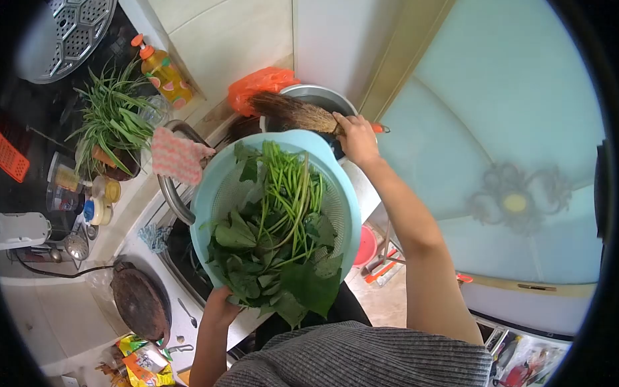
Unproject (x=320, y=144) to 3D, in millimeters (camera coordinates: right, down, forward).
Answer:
(18, -75, 310)

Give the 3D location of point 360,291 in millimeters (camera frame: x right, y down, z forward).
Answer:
(357, 663, 1253)

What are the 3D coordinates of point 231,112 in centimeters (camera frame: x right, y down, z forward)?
(-25.9, -27.2, 61.0)

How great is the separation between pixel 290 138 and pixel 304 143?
2.5 cm

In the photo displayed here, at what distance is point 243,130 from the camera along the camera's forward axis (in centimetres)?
61.0

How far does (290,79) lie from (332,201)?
0.42 meters

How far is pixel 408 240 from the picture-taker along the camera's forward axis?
1.006 ft

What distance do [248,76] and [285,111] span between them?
18.7 centimetres

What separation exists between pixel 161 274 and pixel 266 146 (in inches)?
24.88

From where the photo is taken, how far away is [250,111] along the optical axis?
531mm

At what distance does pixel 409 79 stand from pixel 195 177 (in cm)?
47.0

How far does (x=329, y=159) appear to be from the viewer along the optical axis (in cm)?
30.9

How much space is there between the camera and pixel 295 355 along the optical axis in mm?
204

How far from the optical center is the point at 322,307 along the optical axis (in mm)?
301

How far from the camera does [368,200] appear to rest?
2.139 feet

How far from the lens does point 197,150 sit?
0.32 m

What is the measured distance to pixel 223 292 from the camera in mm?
311

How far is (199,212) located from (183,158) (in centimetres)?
11.3
